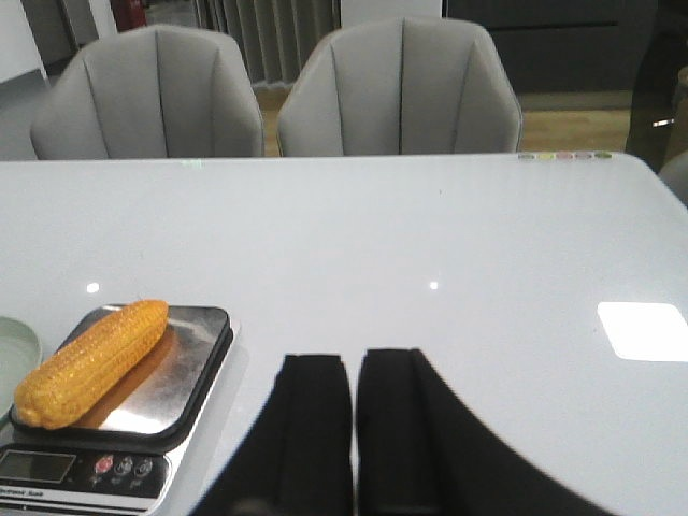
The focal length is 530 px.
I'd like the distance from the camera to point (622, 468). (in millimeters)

363 mm

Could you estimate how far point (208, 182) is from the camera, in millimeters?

828 mm

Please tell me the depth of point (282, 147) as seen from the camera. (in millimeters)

1093 mm

